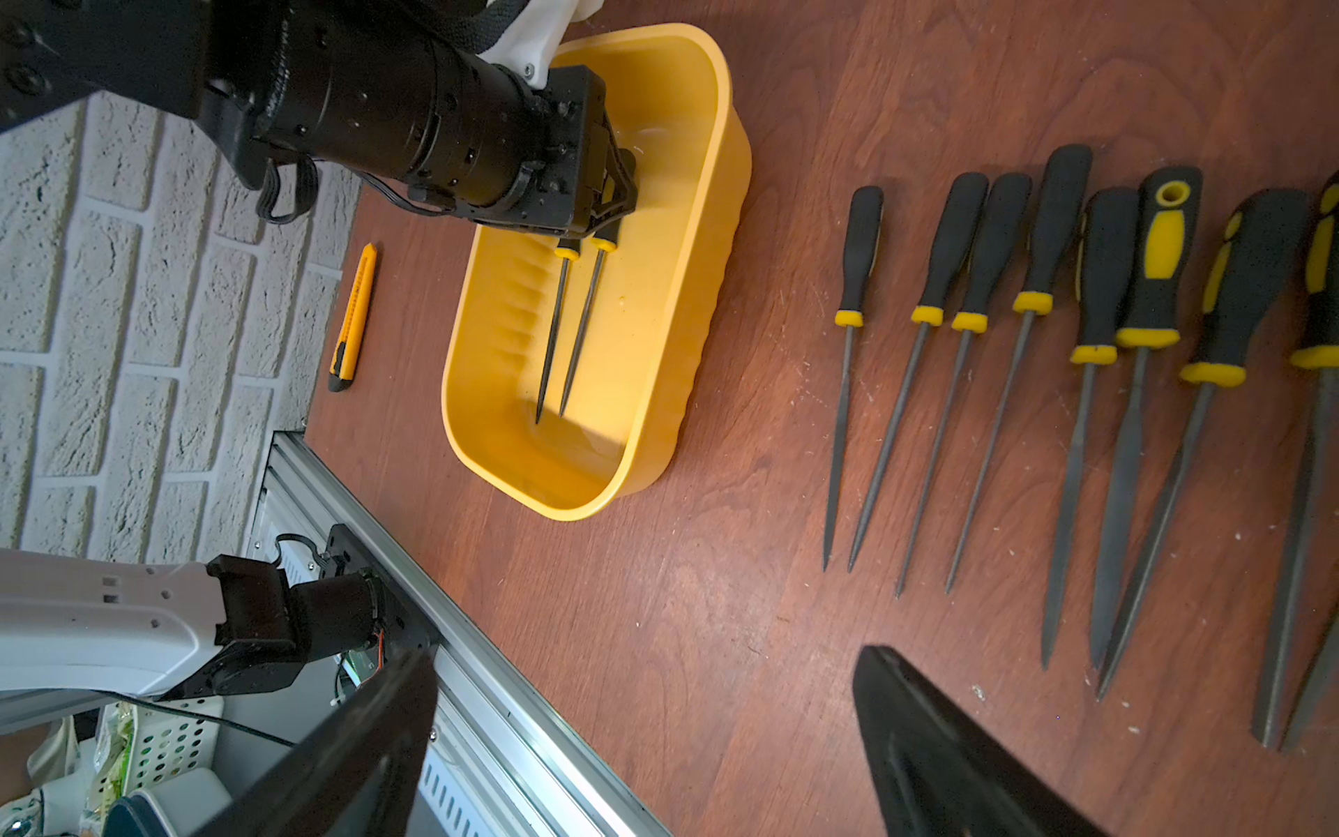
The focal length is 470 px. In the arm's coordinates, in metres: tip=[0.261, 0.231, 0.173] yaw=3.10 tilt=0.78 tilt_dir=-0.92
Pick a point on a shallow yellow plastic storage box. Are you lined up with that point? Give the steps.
Shallow yellow plastic storage box: pixel (565, 463)
Spot straight below the gripper: (827, 556)
Gap right in the picture ~ -0.169 m
Gap up in the picture ~ 0.043 m
Picture right, in the arm's axes = (cos(yaw), sin(yaw)) = (cos(3.10), sin(3.10)) = (-0.999, 0.042)
Picture up, in the arm's axes = (-sin(yaw), cos(yaw)) = (-0.042, -0.999)
Move = gap right * picture right + gap up * picture up = -0.169 * (-0.999, 0.042) + 0.043 * (-0.042, -0.999) = (0.167, -0.050) m
New position = tip + move = (0.261, 0.231) + (0.167, -0.050) = (0.428, 0.181) m
Length of the move = sqrt(0.167**2 + (-0.050)**2) = 0.174 m
Lined up (within 0.02 m)? 0.174 >= 0.02, so no
